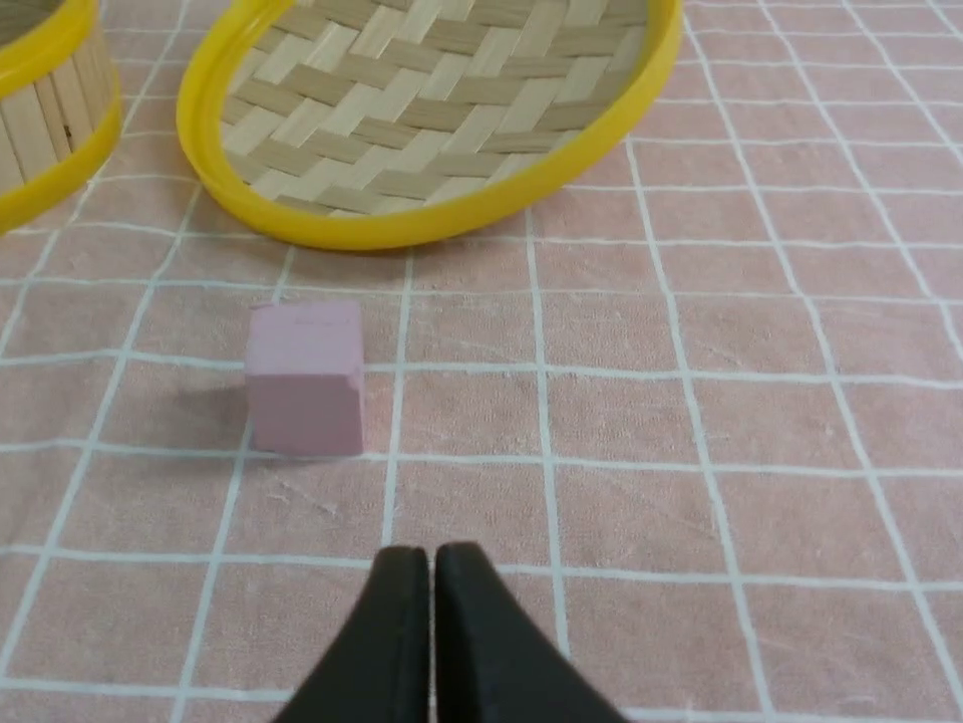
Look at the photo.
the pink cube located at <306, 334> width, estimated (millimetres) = 34
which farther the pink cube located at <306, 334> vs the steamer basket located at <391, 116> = steamer basket
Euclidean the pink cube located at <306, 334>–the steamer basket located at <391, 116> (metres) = 0.18
